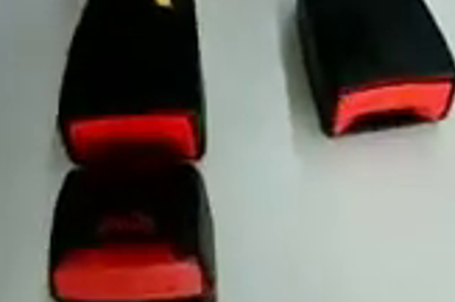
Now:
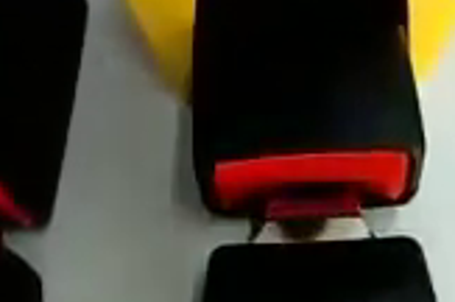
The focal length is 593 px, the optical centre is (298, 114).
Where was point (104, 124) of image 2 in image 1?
[223, 94]
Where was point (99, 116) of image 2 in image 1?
[217, 89]
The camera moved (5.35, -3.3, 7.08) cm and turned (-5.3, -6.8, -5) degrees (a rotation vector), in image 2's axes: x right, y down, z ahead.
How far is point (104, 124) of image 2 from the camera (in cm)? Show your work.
Match in image 1: (223, 94)
Lens distortion: too large to triangulate
Estimated depth ≈ 15.8 cm
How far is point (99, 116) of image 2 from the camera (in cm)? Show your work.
Match in image 1: (217, 89)
Lens distortion: too large to triangulate
Estimated depth ≈ 15.9 cm
